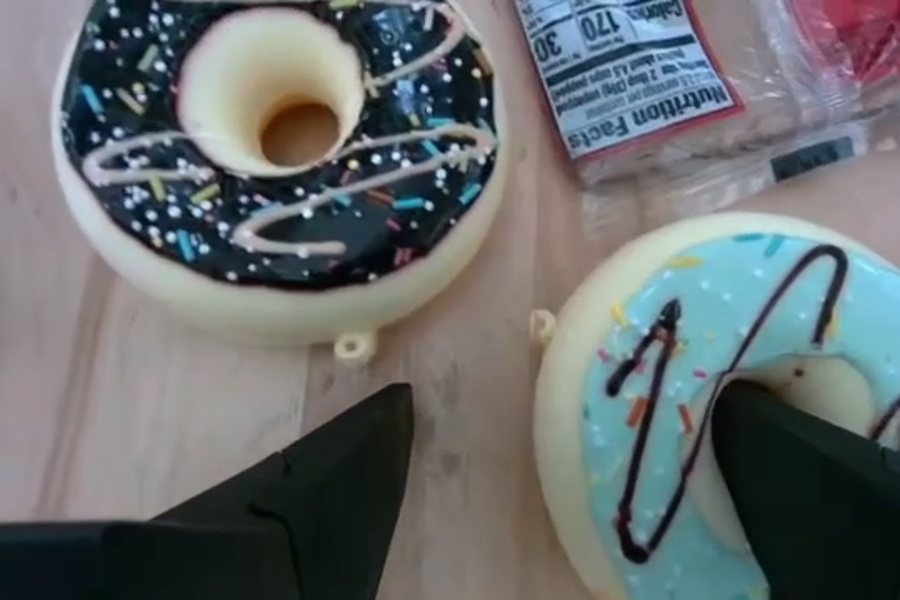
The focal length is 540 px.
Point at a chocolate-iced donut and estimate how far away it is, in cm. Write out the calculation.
Position in the image: (295, 252)
Edges: (62, 180), (499, 180)
Apparent span = 499 - 62 = 437 px
Actual span ~ 7.3 cm
Depth = focal length * actual span / apparent span = 540 * 7.3 / 437 = 9.0 cm
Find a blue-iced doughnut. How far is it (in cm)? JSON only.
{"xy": [747, 297], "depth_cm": 9.6}
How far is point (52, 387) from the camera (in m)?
0.109
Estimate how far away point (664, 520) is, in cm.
9.3
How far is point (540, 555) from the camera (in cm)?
11.4
